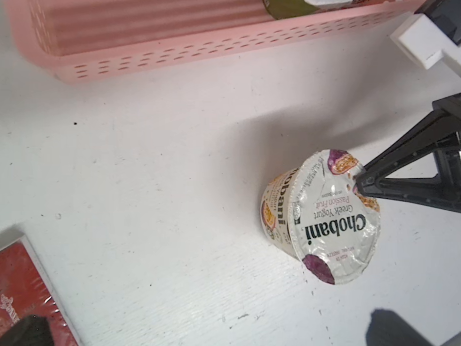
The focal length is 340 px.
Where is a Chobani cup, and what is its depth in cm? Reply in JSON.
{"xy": [322, 224], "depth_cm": 24.2}
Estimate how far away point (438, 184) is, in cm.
24.2
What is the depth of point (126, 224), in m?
0.266
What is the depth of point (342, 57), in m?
0.343
